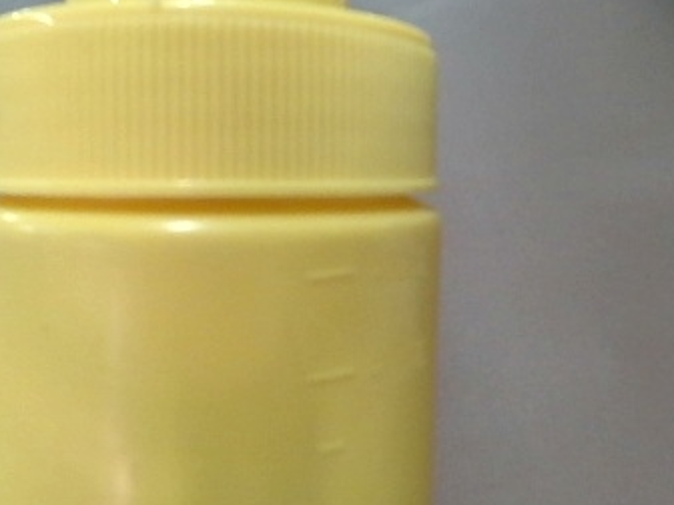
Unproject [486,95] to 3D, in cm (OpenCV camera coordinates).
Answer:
(12.6, -13.4, 66.8)

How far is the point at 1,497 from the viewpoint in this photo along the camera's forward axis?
8.4 centimetres

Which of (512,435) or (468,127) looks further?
(468,127)

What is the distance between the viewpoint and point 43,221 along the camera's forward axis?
78mm

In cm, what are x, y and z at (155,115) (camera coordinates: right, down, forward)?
(-1.8, -1.3, 7.5)

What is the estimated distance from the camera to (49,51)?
7.7 cm

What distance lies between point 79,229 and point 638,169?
51.8 cm

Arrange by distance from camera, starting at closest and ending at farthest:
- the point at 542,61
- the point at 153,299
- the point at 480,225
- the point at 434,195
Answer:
the point at 153,299 < the point at 480,225 < the point at 434,195 < the point at 542,61

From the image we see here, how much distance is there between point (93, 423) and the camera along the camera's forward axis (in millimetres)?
77

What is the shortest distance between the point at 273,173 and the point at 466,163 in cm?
52.0

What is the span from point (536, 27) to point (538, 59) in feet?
0.246

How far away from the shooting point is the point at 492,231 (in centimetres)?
51.2

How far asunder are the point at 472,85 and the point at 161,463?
648 mm

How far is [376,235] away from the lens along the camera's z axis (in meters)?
0.084

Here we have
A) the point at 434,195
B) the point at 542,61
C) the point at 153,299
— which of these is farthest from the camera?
the point at 542,61

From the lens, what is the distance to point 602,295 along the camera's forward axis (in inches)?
17.50

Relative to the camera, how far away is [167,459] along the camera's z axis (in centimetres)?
7.6

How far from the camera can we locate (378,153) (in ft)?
0.280

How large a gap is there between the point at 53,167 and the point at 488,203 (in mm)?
479

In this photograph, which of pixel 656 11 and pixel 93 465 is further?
pixel 656 11

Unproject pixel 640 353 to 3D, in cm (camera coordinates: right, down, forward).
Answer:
(15.5, 5.2, 40.6)

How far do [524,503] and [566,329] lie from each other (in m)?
0.115

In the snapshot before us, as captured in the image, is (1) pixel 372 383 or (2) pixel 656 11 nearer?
(1) pixel 372 383
